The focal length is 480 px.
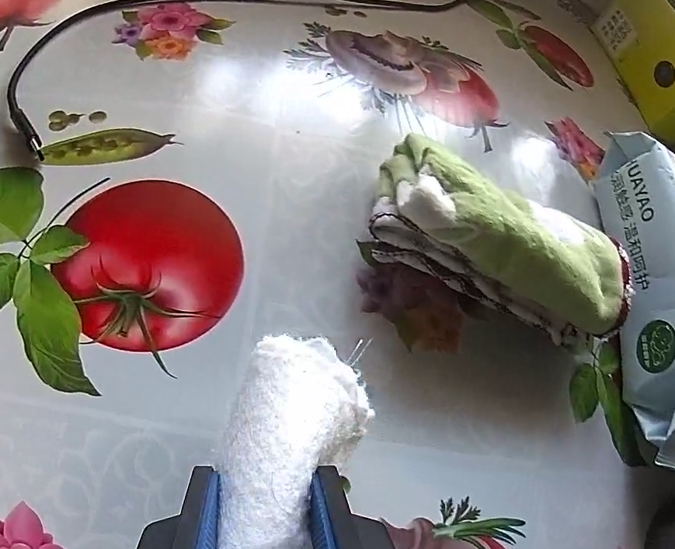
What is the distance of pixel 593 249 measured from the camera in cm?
18.1

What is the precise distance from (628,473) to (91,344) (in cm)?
24.0

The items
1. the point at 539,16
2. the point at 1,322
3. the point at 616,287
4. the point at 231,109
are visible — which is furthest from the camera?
the point at 539,16

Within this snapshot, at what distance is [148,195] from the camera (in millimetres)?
169

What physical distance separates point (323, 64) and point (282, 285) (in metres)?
0.13

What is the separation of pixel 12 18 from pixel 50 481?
22.0 centimetres

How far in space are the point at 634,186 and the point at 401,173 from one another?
0.14 metres

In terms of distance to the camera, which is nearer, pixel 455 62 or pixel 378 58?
pixel 378 58

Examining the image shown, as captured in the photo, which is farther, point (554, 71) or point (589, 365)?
point (554, 71)

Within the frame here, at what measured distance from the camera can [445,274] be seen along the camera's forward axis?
0.18m

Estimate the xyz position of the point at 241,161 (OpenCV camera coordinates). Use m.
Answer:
(-0.037, -0.047, 0.188)

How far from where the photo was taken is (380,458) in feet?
0.51

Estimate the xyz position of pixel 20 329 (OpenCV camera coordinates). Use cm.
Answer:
(-10.6, 1.5, 13.5)

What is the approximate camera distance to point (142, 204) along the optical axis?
0.17m

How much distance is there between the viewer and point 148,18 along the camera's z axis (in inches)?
8.40

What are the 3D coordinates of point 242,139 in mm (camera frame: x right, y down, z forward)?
(-38, -57, 193)

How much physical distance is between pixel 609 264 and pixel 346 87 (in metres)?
0.14

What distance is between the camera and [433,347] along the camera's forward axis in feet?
0.58

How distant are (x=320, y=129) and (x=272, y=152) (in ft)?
0.09

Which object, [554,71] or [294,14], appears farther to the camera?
[554,71]

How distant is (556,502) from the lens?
0.552 ft

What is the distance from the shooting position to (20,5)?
17.8 centimetres

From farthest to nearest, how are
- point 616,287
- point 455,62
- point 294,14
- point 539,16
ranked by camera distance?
point 539,16, point 455,62, point 294,14, point 616,287
